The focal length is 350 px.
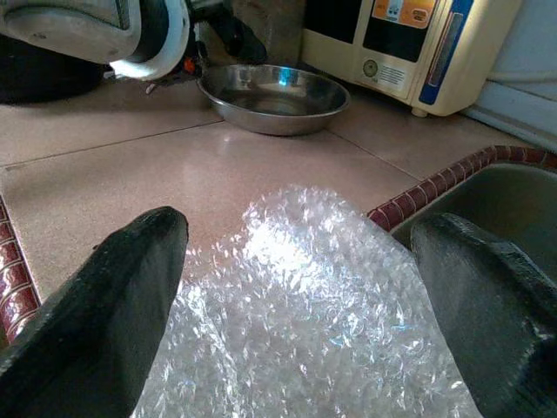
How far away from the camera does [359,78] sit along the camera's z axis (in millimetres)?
430

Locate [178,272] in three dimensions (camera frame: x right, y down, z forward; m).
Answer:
(-0.028, 0.019, 0.096)

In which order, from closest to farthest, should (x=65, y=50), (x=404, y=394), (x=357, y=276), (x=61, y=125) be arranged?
1. (x=404, y=394)
2. (x=357, y=276)
3. (x=65, y=50)
4. (x=61, y=125)

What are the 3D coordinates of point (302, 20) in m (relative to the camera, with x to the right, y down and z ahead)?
(0.029, -0.221, 0.420)

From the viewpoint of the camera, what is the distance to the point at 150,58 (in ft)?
0.92

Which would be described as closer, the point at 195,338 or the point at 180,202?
the point at 195,338

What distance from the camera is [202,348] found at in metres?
0.13

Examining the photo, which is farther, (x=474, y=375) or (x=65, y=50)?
(x=65, y=50)

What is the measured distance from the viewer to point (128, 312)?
6.3 centimetres

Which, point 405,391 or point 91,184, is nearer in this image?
point 405,391

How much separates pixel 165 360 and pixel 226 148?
0.691 feet

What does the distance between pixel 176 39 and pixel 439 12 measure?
252 millimetres

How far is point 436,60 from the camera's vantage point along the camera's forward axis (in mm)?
357

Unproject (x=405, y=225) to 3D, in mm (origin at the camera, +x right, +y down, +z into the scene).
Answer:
(92, 16, 254)

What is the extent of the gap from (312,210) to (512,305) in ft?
0.41

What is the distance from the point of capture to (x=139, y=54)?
27.1 cm

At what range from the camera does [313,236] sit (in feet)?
0.56

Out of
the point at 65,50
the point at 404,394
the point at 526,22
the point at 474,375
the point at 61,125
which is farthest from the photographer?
the point at 526,22

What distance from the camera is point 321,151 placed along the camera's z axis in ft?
1.04

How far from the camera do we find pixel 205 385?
0.12 m

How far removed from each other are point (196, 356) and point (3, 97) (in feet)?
1.13

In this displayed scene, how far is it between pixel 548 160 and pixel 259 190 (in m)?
0.33
